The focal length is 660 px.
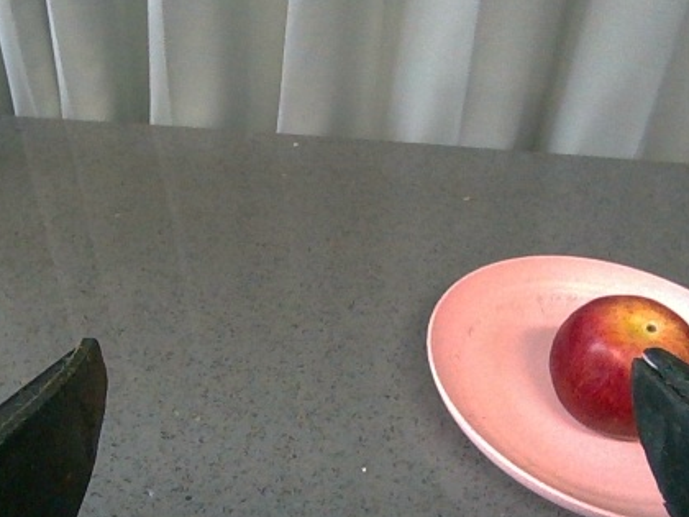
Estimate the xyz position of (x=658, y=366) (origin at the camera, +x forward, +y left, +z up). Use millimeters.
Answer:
(98, -45, -16)

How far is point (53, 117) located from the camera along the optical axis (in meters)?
0.774

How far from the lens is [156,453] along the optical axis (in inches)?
14.74

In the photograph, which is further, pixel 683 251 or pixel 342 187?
pixel 342 187

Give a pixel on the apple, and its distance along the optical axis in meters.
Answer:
[607, 352], 0.373 meters

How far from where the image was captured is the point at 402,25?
673 millimetres

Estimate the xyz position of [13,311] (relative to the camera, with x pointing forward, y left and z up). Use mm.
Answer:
(474, 247, -39)

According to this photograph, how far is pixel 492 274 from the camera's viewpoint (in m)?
0.498

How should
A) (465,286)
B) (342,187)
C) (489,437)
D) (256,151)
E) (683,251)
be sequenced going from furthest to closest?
(256,151) > (342,187) > (683,251) > (465,286) > (489,437)

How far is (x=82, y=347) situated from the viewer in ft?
0.309

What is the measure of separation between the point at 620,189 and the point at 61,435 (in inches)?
26.46

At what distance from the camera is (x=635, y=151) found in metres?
0.729

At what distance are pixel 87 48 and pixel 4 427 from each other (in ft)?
2.356

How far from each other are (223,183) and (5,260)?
0.717 ft

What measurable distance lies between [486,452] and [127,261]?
32.5 cm

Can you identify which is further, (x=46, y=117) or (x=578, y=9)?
(x=46, y=117)

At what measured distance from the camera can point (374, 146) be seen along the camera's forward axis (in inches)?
29.16

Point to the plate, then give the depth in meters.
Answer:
(492,352), 0.455 meters

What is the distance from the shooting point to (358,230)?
585 millimetres
